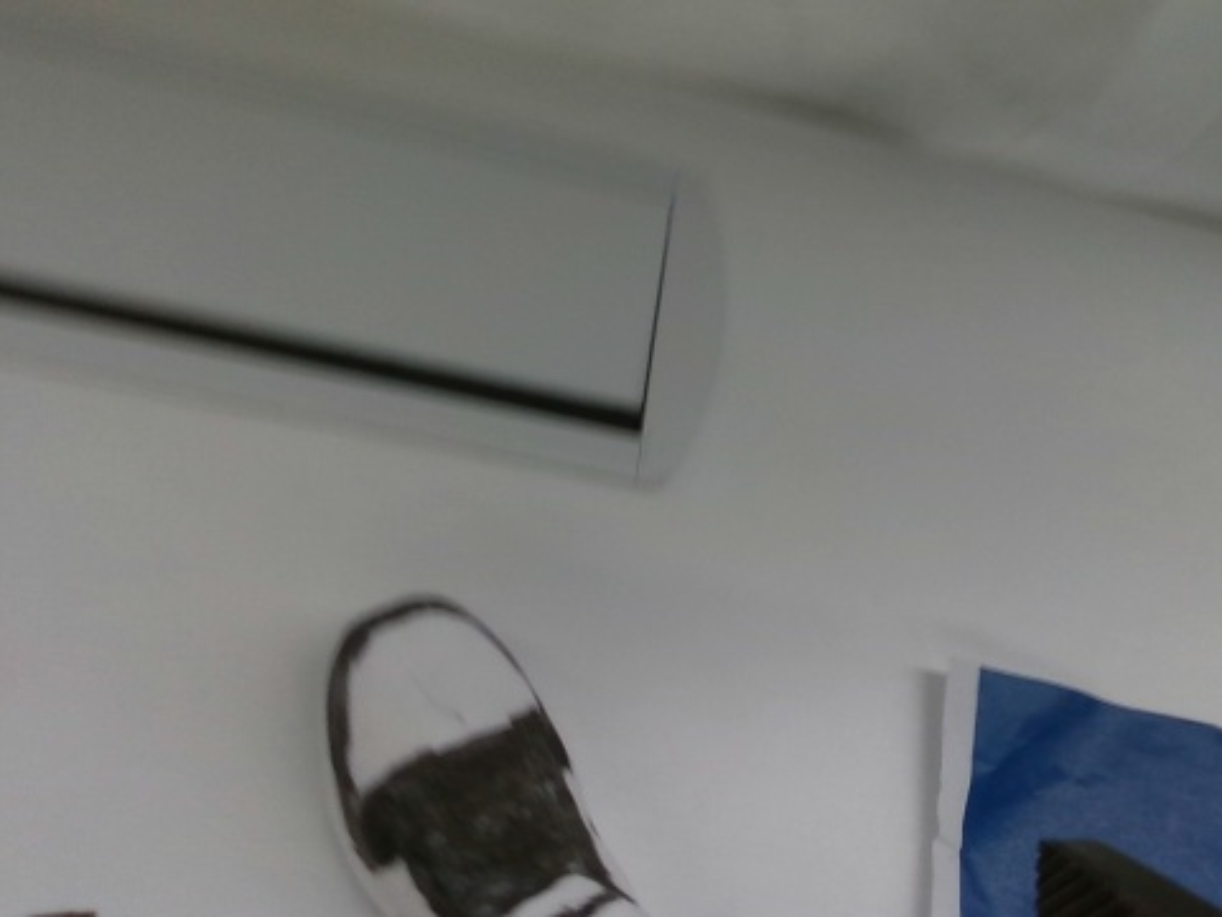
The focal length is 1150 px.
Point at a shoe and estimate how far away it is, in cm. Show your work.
Position in the image: (451, 780)
Opposite edges: (345, 841), (559, 739)
Apparent span = √((559 - 345)² + (841 - 739)²) = 237 px
Actual span ≈ 5.7 cm
Distance from the camera = focal length × actual span / apparent span = 1150 × 5.7 / 237 = 27.7 cm
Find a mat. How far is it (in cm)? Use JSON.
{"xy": [1202, 803], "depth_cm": 34.0}
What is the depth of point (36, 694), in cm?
29.5
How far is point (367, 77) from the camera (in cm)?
38.7
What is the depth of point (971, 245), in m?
0.405
